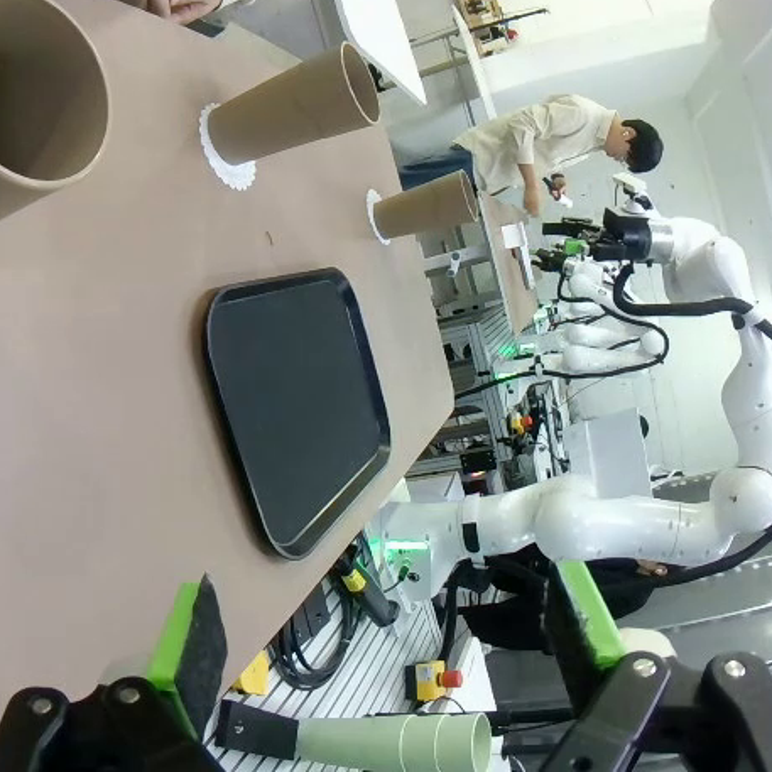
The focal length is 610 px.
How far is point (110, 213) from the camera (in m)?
0.420
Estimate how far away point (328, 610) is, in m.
0.861
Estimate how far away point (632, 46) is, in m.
3.526
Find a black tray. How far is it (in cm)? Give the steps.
Pixel: (294, 379)
Edge pixels: (267, 281), (334, 520)
Span in pixels = sqrt((334 - 267)^2 + (520 - 281)^2) = 248 px
Real span: about 26.0 cm
Distance = focal length * real span / span in pixels = 610 * 26.0 / 248 = 64.0 cm
